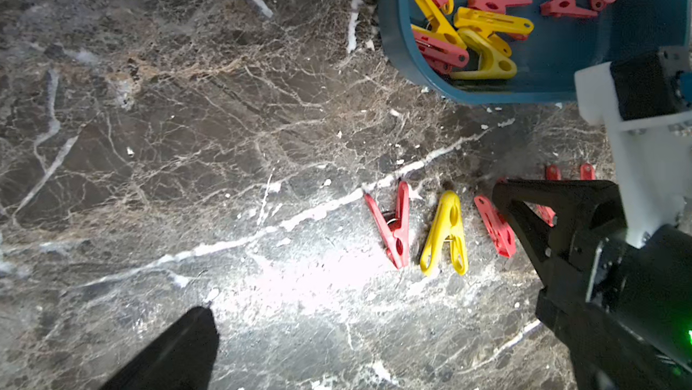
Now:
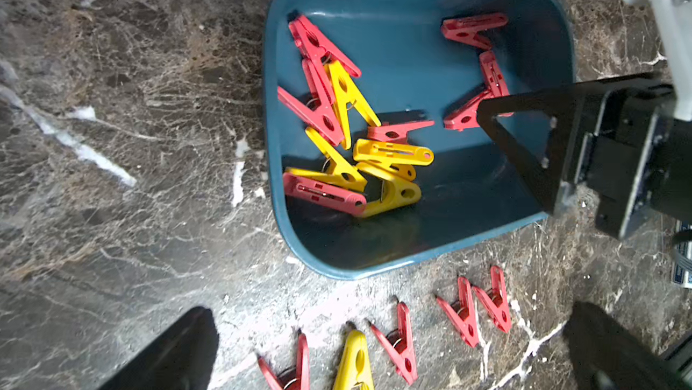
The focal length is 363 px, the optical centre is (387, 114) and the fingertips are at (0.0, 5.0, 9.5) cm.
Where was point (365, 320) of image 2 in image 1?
[458, 186]
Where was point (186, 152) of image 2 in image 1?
out of view
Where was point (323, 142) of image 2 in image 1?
[429, 2]
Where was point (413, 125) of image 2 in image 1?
[513, 0]
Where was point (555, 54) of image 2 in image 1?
out of view
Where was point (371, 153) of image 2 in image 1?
[473, 19]
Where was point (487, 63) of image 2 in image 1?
out of view
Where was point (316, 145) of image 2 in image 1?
[420, 7]
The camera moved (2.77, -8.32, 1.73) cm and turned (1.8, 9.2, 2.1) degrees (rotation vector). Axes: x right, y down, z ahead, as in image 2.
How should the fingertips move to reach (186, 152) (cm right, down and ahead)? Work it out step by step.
In image 1: out of view, so can't triangulate
Depth by eye ≈ 21.1 cm
Right of the camera = (x - centre x) · depth / focal length = (186 - 387) · 21.1 / 363 = -11.7 cm
Down from the camera = (y - centre y) · depth / focal length = (152 - 114) · 21.1 / 363 = 2.2 cm
Offset = (right, down, depth) - fingertips = (-11.7, 2.2, 21.1) - (0.0, 5.0, 9.5) = (-11.7, -2.8, 11.6) cm
If I closed now, would that point be between the fingertips? no
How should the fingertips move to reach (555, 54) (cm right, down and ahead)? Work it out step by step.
In image 1: out of view, so can't triangulate
Depth by eye ≈ 30.0 cm
Right of the camera ≈ 13.9 cm
Down from the camera ≈ -4.6 cm
Offset = (right, down, depth) - fingertips = (13.9, -4.6, 30.0) - (0.0, 5.0, 9.5) = (13.9, -9.6, 20.5) cm
If I closed now, would that point be between the fingertips? no
